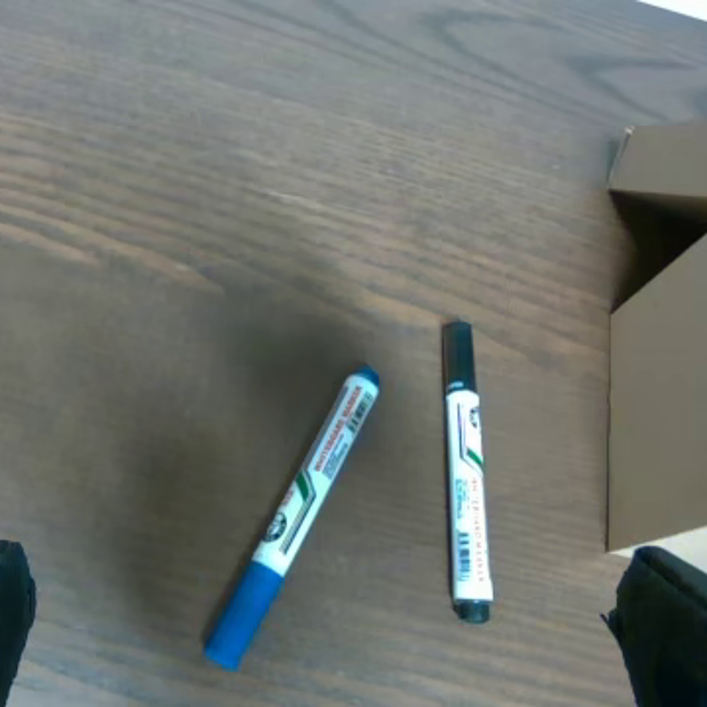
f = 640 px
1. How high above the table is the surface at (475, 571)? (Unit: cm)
1.5 cm
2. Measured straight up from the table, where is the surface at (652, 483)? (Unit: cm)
3.2 cm
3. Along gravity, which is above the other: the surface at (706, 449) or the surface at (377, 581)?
the surface at (706, 449)
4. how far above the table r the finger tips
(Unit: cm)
17.7 cm
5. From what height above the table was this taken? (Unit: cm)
27.6 cm
